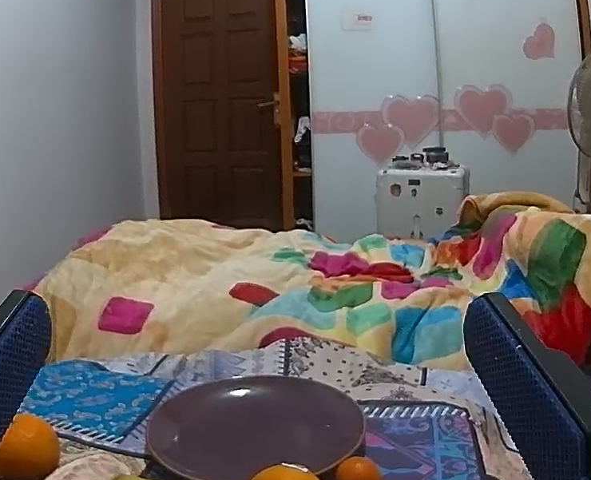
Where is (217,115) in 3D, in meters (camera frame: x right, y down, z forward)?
(-0.465, -0.742, 2.867)

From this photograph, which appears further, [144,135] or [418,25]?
[144,135]

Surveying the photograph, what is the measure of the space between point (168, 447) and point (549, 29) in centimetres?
236.6

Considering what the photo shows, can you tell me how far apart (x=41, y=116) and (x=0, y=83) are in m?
0.314

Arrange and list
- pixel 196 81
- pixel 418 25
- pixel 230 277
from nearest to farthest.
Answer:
1. pixel 230 277
2. pixel 418 25
3. pixel 196 81

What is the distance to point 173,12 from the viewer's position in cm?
276.8

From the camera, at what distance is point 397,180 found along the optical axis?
1.917m

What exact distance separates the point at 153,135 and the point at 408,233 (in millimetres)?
1792

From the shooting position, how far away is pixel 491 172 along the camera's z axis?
2.166 m

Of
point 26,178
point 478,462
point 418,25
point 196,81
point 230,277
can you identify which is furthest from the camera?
point 196,81

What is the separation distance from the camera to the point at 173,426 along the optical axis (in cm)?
43.6

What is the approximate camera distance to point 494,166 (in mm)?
2159

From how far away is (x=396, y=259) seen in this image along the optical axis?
1212mm

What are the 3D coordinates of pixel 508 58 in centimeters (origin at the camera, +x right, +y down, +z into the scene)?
(101.3, -80.5, 204.6)

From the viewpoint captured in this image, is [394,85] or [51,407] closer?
[51,407]

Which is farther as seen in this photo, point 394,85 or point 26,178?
point 394,85

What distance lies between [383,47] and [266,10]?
0.931m

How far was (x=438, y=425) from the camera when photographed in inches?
17.11

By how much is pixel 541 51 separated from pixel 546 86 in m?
0.169

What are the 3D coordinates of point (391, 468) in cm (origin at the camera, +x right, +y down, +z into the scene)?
(8.3, 19.5, 38.3)

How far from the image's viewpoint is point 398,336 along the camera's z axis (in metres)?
0.750

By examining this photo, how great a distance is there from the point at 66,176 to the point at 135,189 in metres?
0.801

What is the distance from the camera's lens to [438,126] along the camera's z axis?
85.39 inches
